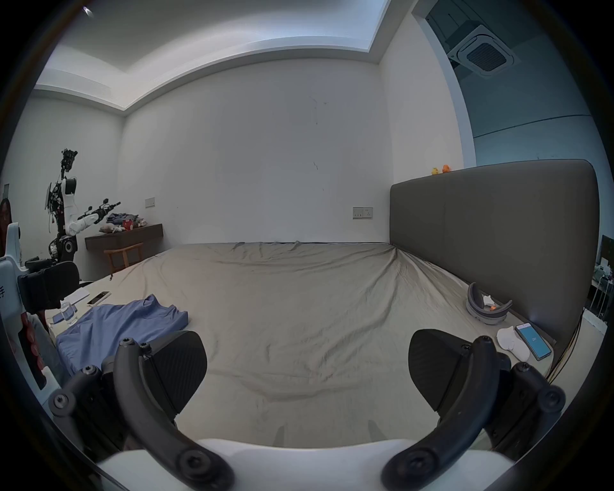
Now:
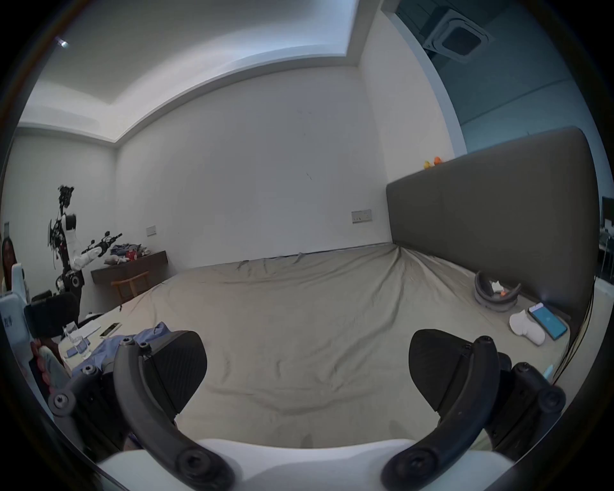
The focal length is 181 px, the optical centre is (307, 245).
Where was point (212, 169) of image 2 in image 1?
[219, 147]
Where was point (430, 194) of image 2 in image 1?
[434, 201]
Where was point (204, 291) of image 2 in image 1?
[197, 268]
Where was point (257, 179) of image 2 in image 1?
[264, 163]
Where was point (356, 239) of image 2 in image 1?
[354, 235]
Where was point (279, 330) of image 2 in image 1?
[272, 314]
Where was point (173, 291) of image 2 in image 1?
[166, 265]
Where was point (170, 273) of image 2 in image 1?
[165, 246]
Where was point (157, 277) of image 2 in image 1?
[150, 250]
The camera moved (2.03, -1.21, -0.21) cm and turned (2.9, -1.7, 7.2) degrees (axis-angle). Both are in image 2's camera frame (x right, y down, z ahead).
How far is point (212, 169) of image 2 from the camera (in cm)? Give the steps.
Match in image 1: (219, 147)
Lens distortion: too large to triangulate
Depth by eye ≈ 143.3 cm
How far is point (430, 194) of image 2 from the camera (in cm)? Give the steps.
Match in image 1: (434, 201)
Lens distortion: too large to triangulate
Depth by eye ≈ 79.7 cm
